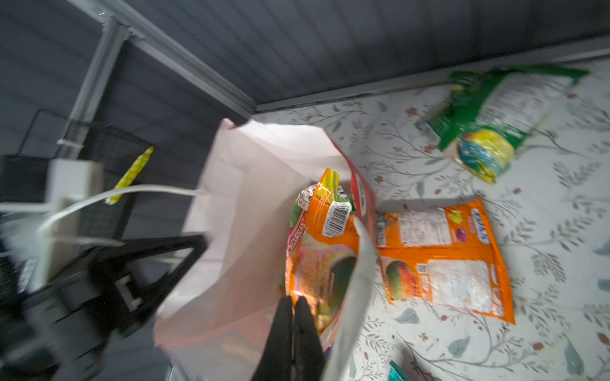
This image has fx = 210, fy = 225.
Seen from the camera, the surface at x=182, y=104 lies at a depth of 58.1 cm.
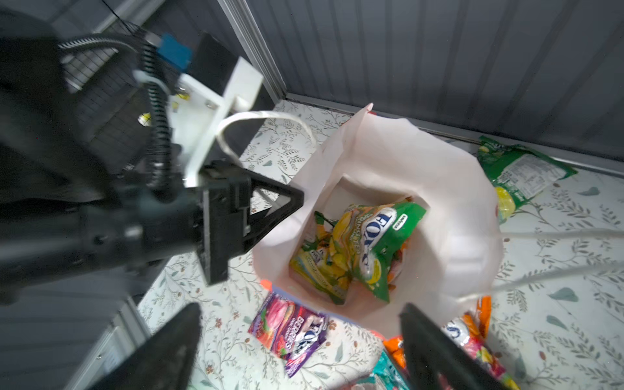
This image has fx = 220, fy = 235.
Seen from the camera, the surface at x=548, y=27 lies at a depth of 28.6 cm.
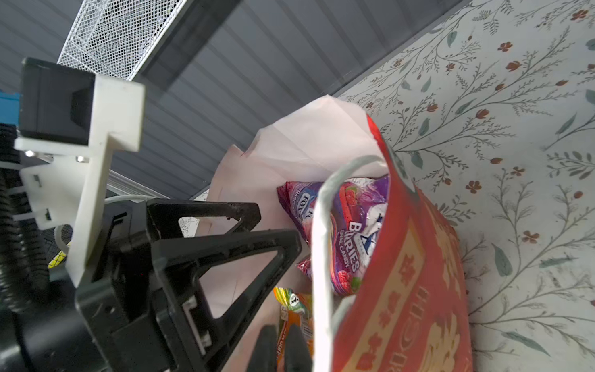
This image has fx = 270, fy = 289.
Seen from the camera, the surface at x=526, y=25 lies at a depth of 40.6 cm.
